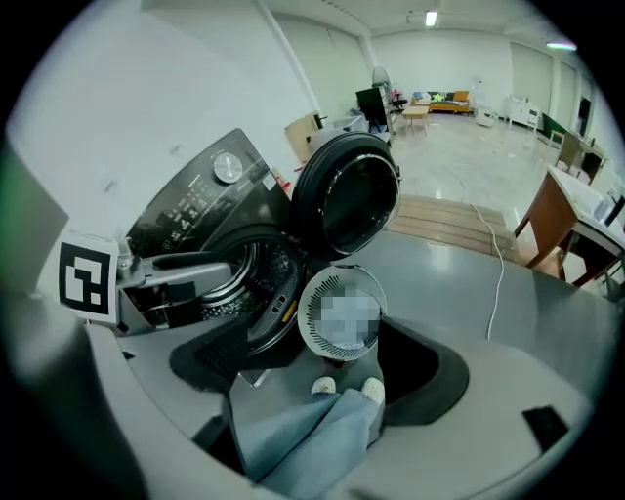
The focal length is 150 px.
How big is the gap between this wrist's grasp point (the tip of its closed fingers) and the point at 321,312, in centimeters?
58.3

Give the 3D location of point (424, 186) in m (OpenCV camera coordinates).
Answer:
(1.216, -0.674, 1.319)

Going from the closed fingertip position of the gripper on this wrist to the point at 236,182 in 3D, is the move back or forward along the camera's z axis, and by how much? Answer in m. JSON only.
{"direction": "forward", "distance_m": 0.185}

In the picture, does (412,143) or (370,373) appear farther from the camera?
(412,143)

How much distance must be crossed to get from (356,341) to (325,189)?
59.7cm

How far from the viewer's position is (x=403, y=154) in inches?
72.50

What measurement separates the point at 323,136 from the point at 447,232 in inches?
53.70

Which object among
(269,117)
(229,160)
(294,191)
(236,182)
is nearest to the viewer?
(229,160)

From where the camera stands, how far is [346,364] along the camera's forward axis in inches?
23.20

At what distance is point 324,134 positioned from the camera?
1.225m

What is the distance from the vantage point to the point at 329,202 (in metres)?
0.393

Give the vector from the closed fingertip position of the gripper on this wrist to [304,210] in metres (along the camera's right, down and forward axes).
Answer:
(-0.017, -0.151, 0.276)

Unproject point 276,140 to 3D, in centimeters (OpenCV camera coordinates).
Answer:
(-32.9, -96.8, 113.4)

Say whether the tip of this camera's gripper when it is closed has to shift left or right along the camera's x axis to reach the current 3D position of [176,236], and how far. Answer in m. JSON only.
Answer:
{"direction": "left", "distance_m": 0.252}

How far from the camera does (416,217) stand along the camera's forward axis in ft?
3.217

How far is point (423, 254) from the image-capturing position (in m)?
0.721

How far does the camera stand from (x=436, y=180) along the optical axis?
1.299 metres

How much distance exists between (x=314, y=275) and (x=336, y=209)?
291mm

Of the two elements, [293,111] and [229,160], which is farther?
[293,111]

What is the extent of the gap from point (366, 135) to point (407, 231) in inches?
31.80

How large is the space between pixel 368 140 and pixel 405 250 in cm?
66.3

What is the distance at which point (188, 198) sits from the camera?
223 millimetres

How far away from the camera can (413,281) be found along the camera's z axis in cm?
66.5

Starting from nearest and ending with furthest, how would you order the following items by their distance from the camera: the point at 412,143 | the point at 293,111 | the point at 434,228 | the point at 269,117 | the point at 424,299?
1. the point at 424,299
2. the point at 434,228
3. the point at 269,117
4. the point at 293,111
5. the point at 412,143

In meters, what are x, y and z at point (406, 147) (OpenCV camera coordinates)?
(1.563, -1.669, 1.940)

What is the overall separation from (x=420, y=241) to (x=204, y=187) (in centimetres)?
101.3

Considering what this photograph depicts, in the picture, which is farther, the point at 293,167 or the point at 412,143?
the point at 412,143
